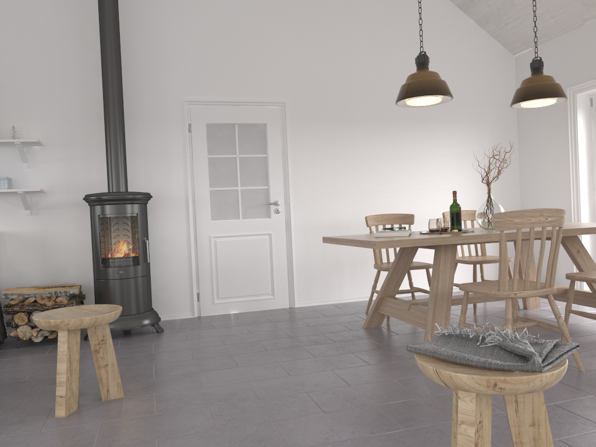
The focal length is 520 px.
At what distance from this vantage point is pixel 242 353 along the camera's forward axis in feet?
11.6

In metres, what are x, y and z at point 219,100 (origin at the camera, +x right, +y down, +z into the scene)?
(-0.76, -1.18, 4.98)

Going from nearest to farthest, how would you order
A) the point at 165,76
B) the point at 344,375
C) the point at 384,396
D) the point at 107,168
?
the point at 384,396, the point at 344,375, the point at 107,168, the point at 165,76

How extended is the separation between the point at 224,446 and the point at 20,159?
11.6 ft

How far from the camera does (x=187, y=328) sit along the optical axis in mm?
4428

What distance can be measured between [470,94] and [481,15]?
0.84 m

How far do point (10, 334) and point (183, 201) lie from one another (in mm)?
1810

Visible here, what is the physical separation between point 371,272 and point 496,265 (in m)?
1.54

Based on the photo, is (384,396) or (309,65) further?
(309,65)

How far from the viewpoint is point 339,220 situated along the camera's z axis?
5338 mm

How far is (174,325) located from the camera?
458cm

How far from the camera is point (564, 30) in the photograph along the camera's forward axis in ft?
17.0

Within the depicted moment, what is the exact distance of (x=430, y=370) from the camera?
4.83 feet

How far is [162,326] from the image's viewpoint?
456cm

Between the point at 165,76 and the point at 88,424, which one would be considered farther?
the point at 165,76

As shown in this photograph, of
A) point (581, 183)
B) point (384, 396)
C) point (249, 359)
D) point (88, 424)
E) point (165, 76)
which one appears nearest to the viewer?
point (88, 424)

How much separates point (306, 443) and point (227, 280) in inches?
120

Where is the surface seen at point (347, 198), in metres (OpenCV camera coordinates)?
(0.51, -0.26, 5.36)

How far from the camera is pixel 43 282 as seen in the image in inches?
180

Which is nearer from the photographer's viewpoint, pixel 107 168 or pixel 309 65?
pixel 107 168

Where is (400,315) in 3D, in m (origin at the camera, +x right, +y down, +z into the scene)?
(0.74, 0.67, 3.74)

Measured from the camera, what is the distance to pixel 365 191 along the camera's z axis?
542 centimetres

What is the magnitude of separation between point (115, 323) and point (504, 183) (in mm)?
4395
